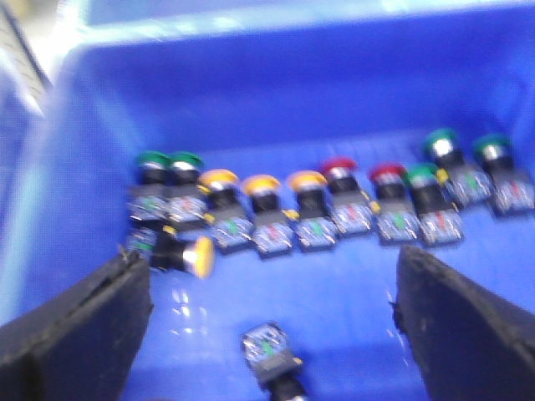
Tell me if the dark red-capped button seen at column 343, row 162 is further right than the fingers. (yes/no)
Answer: yes
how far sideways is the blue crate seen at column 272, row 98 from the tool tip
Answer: right 0.8 centimeters
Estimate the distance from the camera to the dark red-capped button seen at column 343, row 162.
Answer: 41.4 centimeters
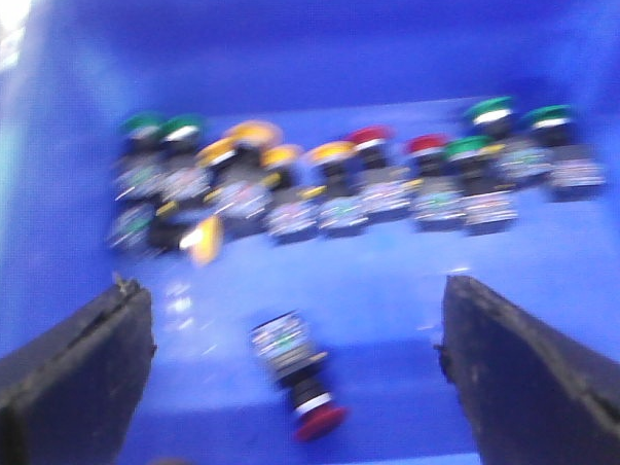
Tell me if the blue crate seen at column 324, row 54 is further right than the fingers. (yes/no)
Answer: yes
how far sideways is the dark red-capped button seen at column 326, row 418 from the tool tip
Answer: right 2.5 centimeters
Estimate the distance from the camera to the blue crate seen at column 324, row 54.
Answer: 40.7 centimeters
